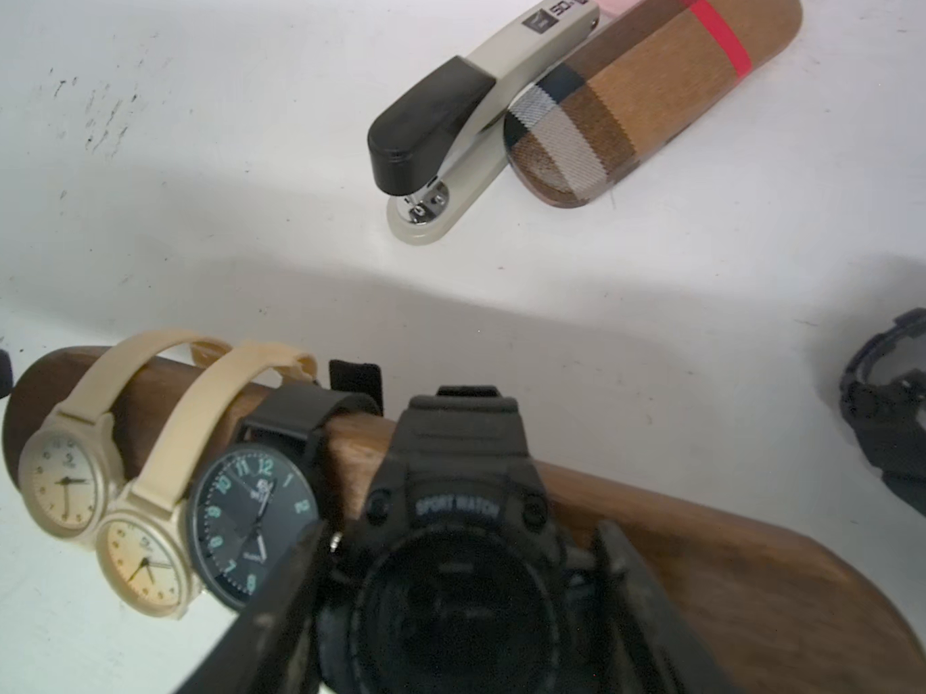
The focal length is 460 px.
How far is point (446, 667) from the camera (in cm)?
7.5
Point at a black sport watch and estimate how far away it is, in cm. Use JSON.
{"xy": [459, 592], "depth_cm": 7.8}
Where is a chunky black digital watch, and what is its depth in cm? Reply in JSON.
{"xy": [901, 414], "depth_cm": 14.9}
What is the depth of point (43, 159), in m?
0.316
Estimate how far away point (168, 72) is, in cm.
32.6
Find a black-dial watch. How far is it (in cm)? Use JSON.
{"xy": [260, 493], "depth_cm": 11.6}
